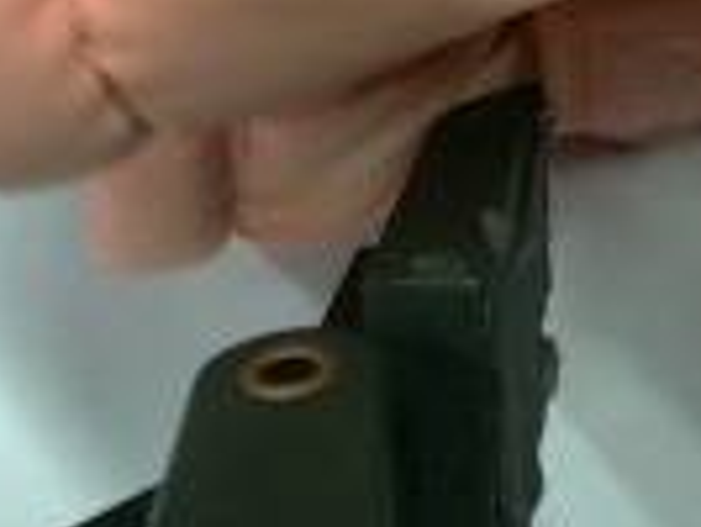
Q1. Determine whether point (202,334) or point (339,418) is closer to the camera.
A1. point (339,418)

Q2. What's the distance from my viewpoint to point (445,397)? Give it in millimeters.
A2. approx. 73 millimeters

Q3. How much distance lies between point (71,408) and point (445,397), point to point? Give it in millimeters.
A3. approx. 65 millimeters

